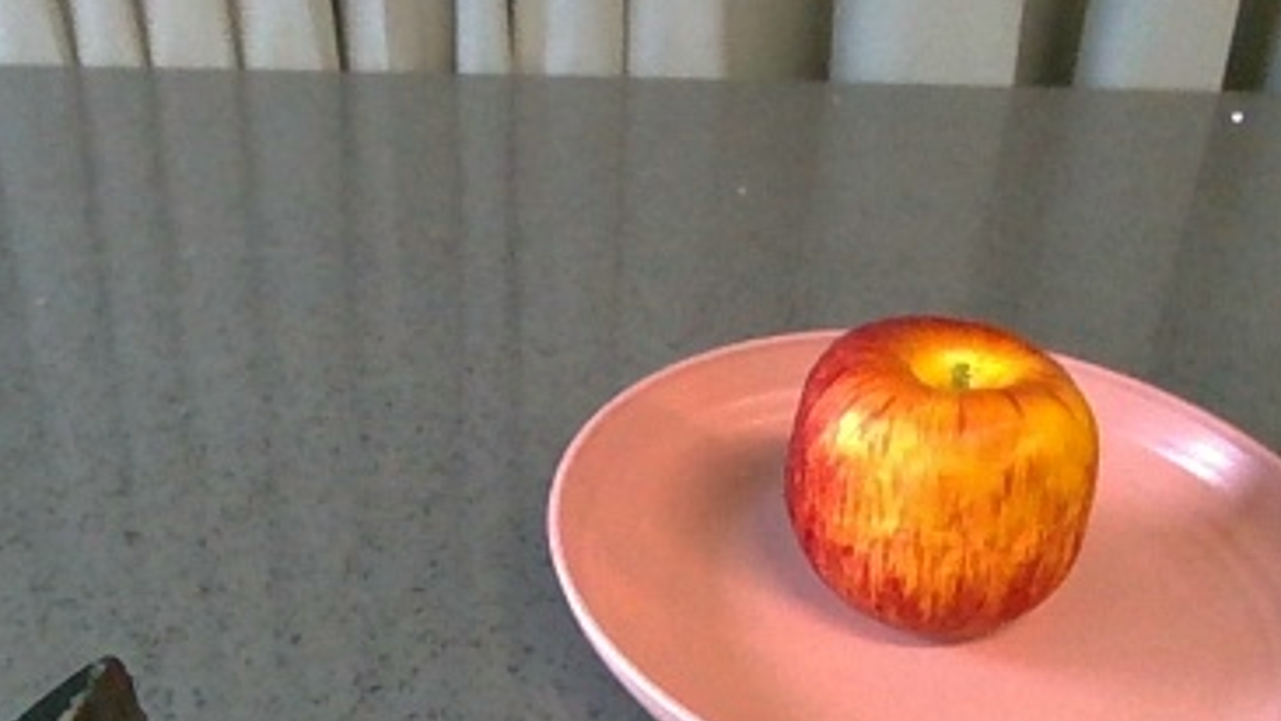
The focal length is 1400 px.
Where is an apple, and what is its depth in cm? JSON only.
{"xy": [943, 460], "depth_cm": 30.0}
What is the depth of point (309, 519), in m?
0.382
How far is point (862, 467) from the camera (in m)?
0.309
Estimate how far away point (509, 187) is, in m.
0.601
